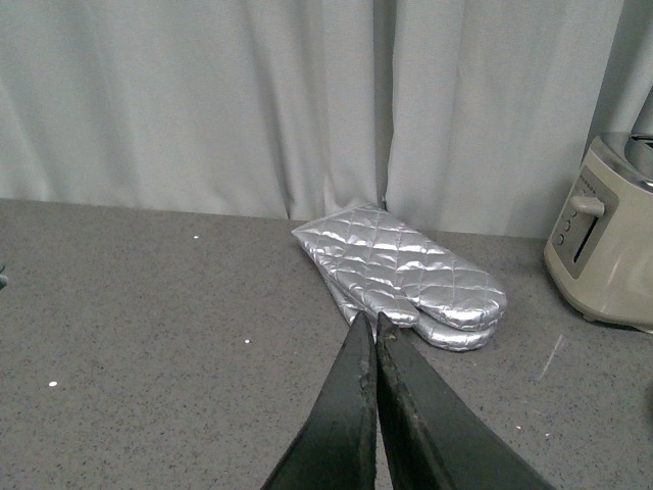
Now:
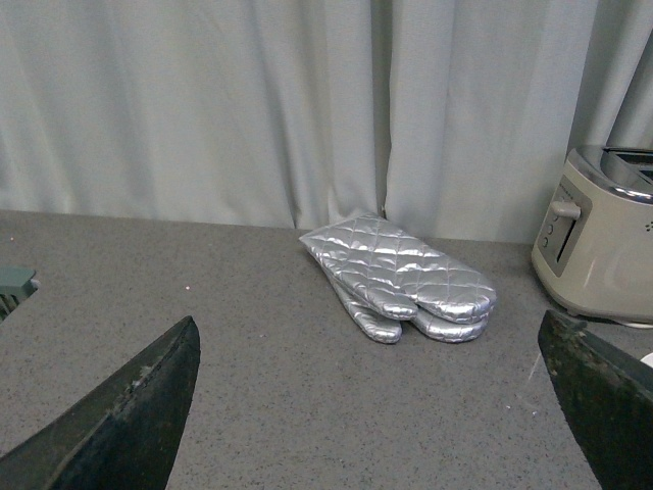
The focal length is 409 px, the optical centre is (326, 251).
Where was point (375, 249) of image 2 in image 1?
[374, 244]
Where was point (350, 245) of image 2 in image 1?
[347, 240]
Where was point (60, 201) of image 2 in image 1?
[36, 189]
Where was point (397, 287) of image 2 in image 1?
[397, 288]
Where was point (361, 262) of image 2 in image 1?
[358, 260]
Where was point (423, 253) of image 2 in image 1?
[427, 250]
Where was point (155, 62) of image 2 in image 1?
[132, 35]
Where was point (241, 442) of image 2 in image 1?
[219, 468]
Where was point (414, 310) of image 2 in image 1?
[416, 317]
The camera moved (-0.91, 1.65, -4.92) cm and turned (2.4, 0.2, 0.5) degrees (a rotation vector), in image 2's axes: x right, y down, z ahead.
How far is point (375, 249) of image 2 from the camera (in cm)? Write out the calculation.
Match in image 1: (374, 244)
Lens distortion: small
Without the rotation = (374, 244) rotated by (-2.4, -0.2, -0.5) degrees = (373, 261)
Shift in y = 261 - 249 = 12 px
Pixels from centre = 261 - 251 = 10 px
Depth = (focal length * move down - pixels from centre * move ahead) / shift = (409 * 1.65 - 10 * (-4.92)) / 12 = (674.85 - (-49.2)) / 12 = 724.05 / 12 = 60.3 cm
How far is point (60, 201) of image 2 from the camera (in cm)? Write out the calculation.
Match in image 1: (36, 189)
Lens distortion: small
Without the rotation = (36, 189) rotated by (-2.4, -0.2, -0.5) degrees = (35, 209)
Shift in x = 35 - 60 = -25 px
Pixels from centre = 35 - 326 = -291 px
Depth = (focal length * move right - pixels from centre * move ahead) / shift = (409 * (-0.91) - (-291) * (-4.92)) / (-25) = (-372.19 - 1431.72) / (-25) = -1803.91 / (-25) = 72.2 cm
